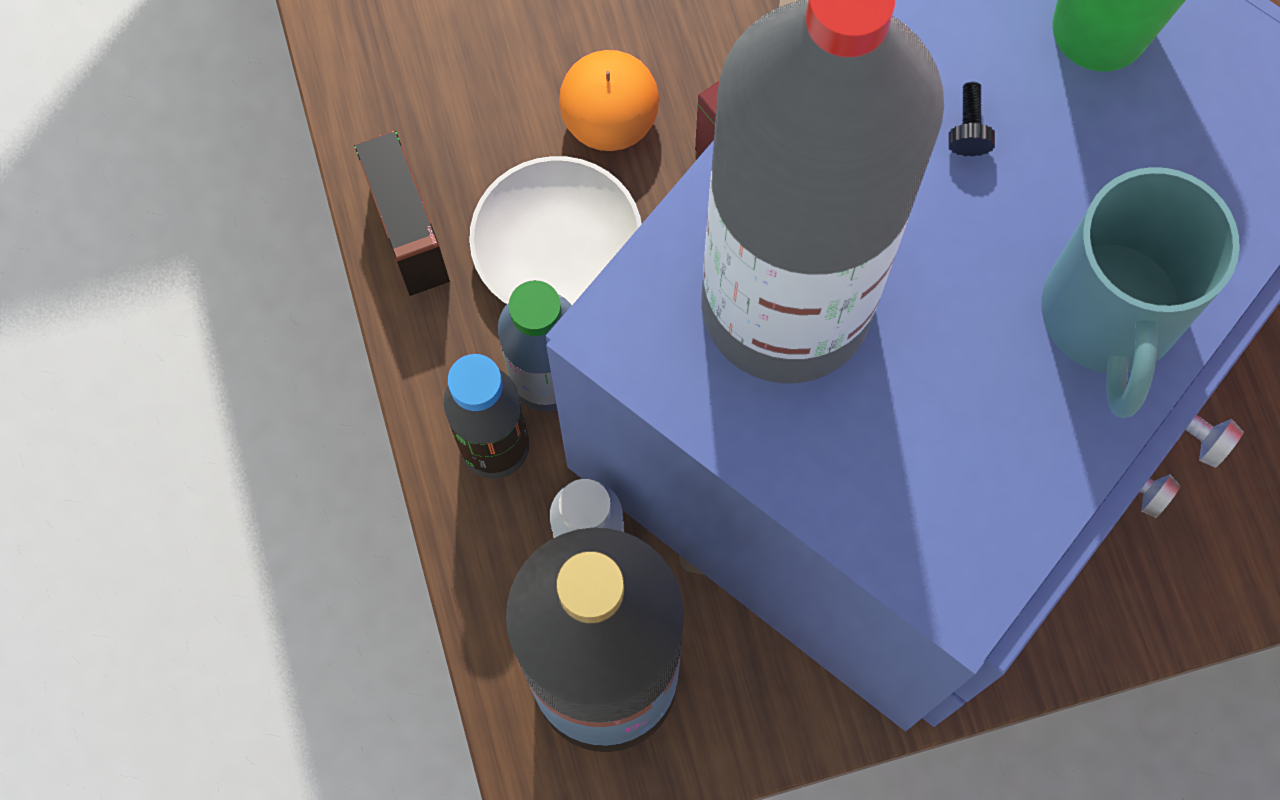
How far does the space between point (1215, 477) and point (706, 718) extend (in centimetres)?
36.0

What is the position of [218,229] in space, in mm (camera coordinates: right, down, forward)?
(-474, -192, 2029)

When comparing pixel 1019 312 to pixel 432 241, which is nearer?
pixel 1019 312

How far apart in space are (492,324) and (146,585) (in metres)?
0.880

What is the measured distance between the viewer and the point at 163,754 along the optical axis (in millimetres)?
1862

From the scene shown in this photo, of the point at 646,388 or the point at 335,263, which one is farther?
the point at 335,263

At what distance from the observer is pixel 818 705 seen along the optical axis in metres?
1.110

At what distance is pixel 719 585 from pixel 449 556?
17.1 centimetres

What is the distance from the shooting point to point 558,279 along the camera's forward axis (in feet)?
3.895

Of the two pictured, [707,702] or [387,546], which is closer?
[707,702]

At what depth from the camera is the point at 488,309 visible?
3.890ft

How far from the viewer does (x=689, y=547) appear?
3.594 feet

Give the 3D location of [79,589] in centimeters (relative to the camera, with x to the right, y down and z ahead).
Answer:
(-59.3, 20.1, 191.2)

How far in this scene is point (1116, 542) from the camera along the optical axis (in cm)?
113.9

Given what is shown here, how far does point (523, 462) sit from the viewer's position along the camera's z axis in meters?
1.154

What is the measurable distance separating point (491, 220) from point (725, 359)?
1.057 ft

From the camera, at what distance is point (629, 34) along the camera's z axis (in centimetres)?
124.3
